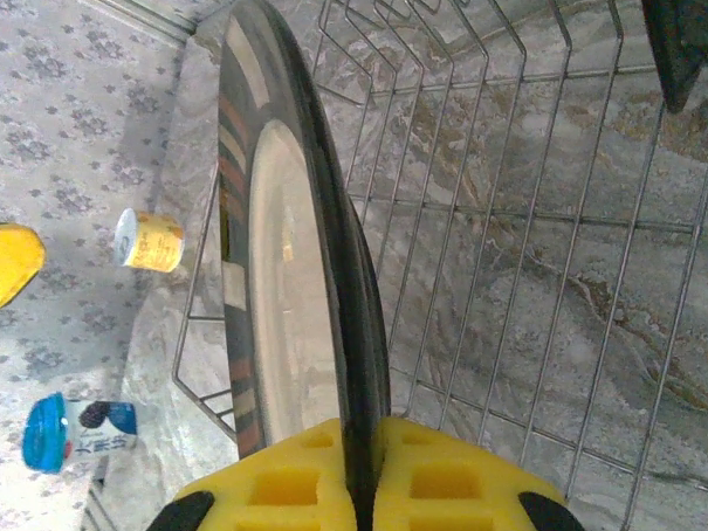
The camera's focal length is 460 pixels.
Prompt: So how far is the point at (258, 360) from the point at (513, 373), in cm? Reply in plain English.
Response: The point at (513, 373) lies at a distance from the point at (258, 360) of about 14.9 centimetres.

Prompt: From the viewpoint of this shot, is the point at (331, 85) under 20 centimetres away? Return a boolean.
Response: false

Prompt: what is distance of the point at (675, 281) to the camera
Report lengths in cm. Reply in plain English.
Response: The camera is separated from the point at (675, 281) by 21.9 centimetres.

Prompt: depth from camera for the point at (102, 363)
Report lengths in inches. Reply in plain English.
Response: Seen from the camera, the point at (102, 363) lies at a depth of 28.0 inches.

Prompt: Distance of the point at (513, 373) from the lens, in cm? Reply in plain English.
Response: The range from the camera to the point at (513, 373) is 26.9 centimetres.

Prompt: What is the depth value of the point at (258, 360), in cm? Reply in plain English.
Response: The point at (258, 360) is at a depth of 22.8 centimetres.

